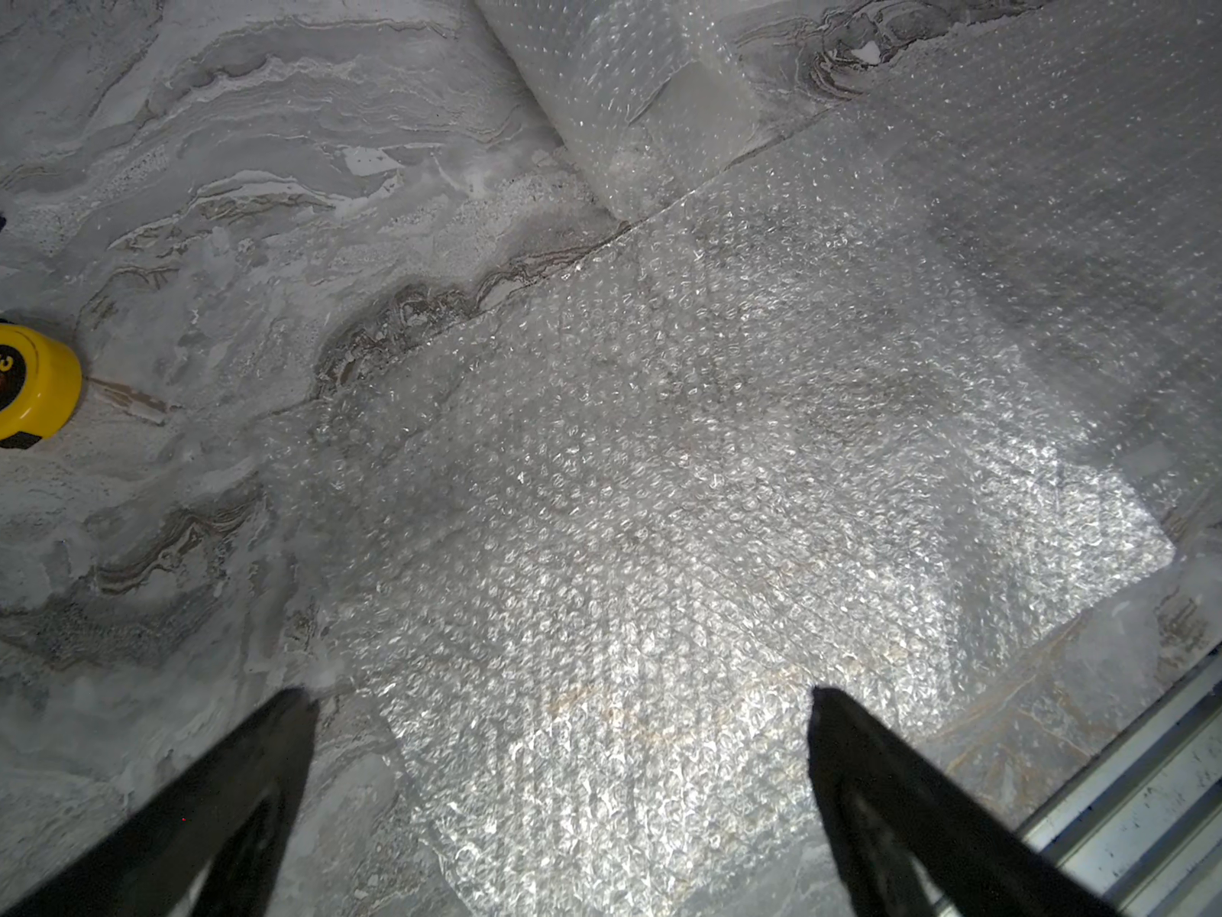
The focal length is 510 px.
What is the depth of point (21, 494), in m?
0.269
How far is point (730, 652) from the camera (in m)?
0.267
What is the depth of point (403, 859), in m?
0.240
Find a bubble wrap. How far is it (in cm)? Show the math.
Pixel: (716, 482)
Opposite edges: (392, 726), (1009, 343)
Apparent span = √((1009 − 392)² + (726 − 343)²) = 726 px
True span ≈ 41.1 cm
Distance from the camera = focal length × true span / apparent span = 510 × 41.1 / 726 = 28.9 cm
